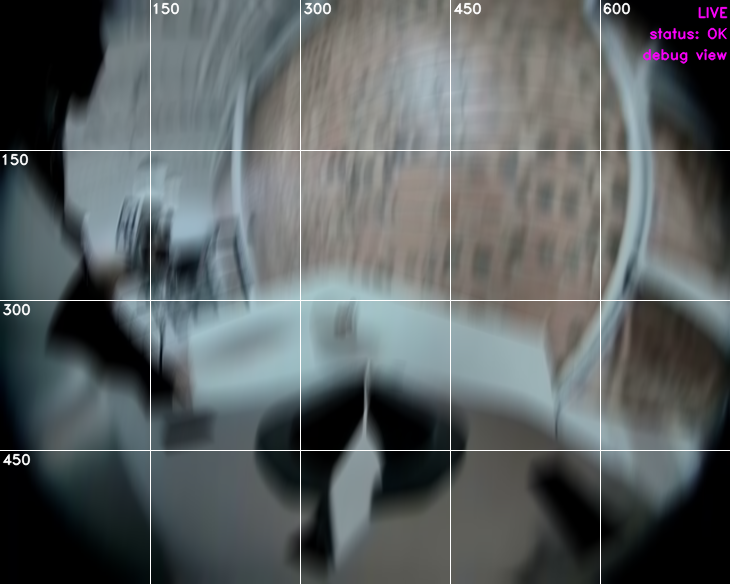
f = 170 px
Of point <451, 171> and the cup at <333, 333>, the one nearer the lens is the cup at <333, 333>.
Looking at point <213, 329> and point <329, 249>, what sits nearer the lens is point <213, 329>.
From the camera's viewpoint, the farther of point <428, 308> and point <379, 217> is point <379, 217>.
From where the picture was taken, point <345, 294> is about 573mm away.
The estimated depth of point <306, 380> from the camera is 269mm.
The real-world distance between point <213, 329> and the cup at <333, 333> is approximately 387mm.
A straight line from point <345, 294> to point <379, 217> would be 295mm long.
